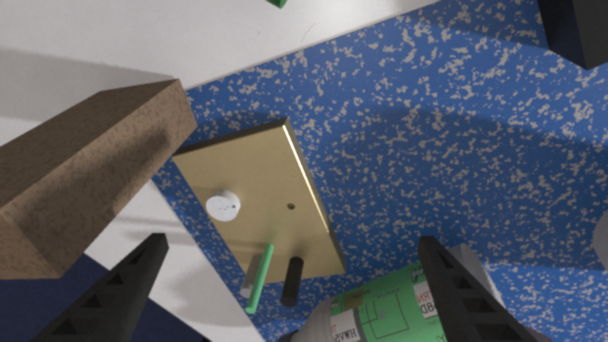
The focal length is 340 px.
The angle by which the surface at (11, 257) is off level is 0 deg.
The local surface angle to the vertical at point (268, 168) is 90 deg.
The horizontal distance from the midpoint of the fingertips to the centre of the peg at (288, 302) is 9.1 cm.
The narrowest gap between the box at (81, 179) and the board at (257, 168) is 1.0 cm.
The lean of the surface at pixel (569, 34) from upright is 0 deg.
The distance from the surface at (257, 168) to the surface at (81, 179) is 9.1 cm.
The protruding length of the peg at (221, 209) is 0.7 cm.
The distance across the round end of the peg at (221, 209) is 1.9 cm.
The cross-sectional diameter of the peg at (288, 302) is 1.0 cm.
